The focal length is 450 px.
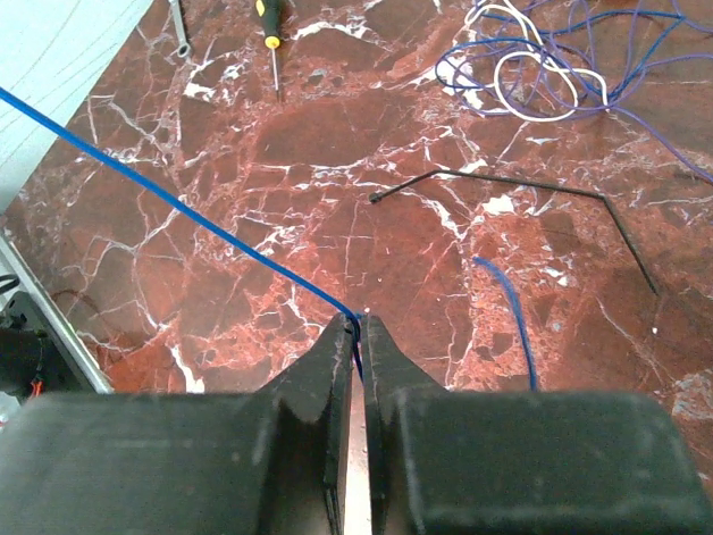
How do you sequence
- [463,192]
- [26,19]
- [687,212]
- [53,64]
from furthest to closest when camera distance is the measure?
[53,64] → [26,19] → [463,192] → [687,212]

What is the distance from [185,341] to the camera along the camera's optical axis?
40.2cm

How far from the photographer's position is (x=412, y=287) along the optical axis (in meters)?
0.326

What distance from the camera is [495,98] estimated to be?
346 millimetres

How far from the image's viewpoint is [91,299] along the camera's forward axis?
0.476m

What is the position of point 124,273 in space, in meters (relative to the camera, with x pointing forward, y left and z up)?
(0.465, 0.243, -0.006)

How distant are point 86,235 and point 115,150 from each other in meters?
0.110

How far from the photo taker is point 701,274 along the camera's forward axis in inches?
10.01

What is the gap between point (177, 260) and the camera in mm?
437

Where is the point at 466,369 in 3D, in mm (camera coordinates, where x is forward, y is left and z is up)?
(293, -73, -68)

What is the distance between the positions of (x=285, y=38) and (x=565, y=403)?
514mm

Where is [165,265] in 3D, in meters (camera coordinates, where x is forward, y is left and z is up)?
(0.443, 0.190, 0.002)

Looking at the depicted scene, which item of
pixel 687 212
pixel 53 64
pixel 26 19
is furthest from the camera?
pixel 53 64

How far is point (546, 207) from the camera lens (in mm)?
303

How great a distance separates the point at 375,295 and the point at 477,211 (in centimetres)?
9.7

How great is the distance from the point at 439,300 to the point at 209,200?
0.259m

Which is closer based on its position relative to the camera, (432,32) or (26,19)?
(432,32)

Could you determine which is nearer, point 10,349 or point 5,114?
point 10,349

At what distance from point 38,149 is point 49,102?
0.068 m

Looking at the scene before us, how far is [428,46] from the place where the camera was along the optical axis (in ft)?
1.274

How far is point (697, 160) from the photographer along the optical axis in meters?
0.273

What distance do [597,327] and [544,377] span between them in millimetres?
44

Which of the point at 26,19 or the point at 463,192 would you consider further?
the point at 26,19
